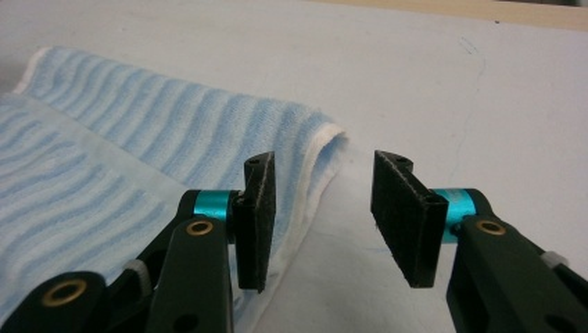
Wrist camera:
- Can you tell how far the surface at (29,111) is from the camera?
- Around 8.9 inches
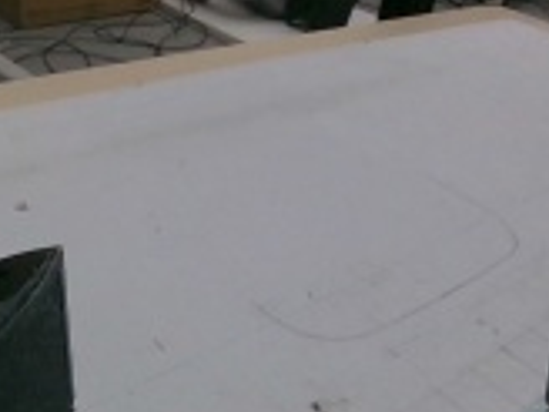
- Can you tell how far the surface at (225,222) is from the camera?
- Around 12.5 inches
